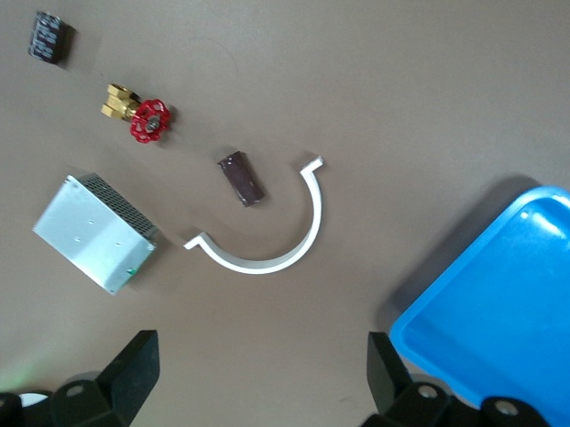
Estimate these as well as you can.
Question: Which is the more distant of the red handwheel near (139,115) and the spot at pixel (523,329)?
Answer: spot at pixel (523,329)

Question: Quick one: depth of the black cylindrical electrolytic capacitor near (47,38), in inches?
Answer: 15.2

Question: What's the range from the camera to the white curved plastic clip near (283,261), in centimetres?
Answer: 43.6

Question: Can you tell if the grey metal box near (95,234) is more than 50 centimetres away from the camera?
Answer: Nope

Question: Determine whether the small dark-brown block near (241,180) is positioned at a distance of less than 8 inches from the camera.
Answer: Nope

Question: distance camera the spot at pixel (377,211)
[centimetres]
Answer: 42.7

